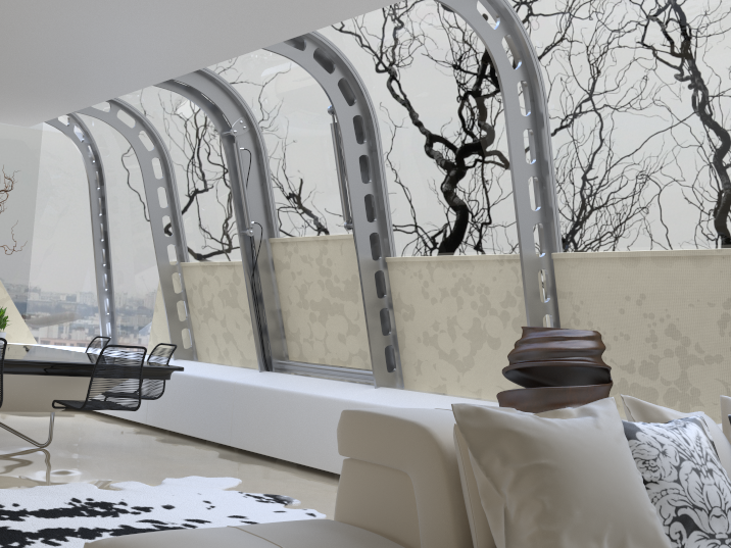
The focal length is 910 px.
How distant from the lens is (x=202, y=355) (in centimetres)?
932

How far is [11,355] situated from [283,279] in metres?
2.45

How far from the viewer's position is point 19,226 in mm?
10129

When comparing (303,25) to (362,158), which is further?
(362,158)

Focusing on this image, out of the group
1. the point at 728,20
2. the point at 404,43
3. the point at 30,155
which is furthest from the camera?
the point at 30,155

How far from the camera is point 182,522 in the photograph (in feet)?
15.8

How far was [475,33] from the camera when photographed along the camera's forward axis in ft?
19.2

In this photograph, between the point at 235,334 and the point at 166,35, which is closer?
the point at 166,35

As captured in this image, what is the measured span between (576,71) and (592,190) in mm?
716

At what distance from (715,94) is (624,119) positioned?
554 mm

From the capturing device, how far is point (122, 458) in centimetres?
699

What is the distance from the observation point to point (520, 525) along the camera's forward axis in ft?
8.06

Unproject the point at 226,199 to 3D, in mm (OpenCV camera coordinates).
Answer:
(-1324, -707, 8581)

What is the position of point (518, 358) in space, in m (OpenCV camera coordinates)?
(0.81, 0.45, 4.85)

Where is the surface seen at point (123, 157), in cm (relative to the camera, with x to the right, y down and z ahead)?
(-265, -127, 984)

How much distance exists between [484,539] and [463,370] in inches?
160

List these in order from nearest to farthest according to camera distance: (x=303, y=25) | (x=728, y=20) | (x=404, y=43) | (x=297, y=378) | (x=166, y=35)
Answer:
(x=728, y=20)
(x=303, y=25)
(x=166, y=35)
(x=404, y=43)
(x=297, y=378)

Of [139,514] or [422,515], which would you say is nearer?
[422,515]

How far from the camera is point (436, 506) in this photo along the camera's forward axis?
107 inches

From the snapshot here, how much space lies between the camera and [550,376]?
520 centimetres

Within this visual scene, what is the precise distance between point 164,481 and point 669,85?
13.2 ft

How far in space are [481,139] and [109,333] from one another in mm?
6265

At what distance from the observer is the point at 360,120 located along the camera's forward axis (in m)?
6.97
